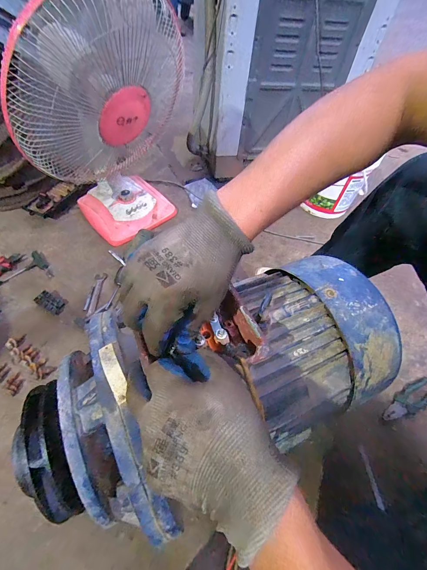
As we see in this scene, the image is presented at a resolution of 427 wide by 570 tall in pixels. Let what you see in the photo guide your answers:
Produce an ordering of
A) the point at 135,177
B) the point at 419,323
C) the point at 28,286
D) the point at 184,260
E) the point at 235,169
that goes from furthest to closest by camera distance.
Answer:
the point at 235,169
the point at 135,177
the point at 419,323
the point at 28,286
the point at 184,260

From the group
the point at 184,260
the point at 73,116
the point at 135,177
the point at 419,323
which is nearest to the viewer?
the point at 184,260

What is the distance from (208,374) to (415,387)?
2.334 ft

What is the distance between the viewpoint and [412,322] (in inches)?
31.72

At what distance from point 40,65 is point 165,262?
59.9 centimetres

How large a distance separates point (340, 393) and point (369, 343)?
0.076m

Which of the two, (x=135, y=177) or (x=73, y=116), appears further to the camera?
(x=135, y=177)

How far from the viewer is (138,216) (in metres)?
0.807

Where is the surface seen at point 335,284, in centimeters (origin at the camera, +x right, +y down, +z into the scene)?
(17.2, 0.0, 37.9)

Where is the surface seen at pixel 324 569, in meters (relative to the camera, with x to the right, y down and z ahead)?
(0.068, 0.174, 0.164)

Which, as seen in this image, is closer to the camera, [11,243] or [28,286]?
[28,286]

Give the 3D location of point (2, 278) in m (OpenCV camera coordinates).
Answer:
(-0.558, -0.018, 0.709)

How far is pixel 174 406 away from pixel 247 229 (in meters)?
0.154

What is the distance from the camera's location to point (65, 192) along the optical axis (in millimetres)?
882

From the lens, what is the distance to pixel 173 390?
7.49 inches

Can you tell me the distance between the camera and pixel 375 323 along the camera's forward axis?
0.360 metres

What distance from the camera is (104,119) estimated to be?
546 mm

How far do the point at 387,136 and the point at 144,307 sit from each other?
0.846 ft

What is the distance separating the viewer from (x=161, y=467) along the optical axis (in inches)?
7.25

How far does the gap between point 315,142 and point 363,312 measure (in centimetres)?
23.1

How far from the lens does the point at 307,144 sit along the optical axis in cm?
23.7

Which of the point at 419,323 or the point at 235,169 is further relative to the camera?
the point at 235,169

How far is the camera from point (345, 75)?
93.2 cm
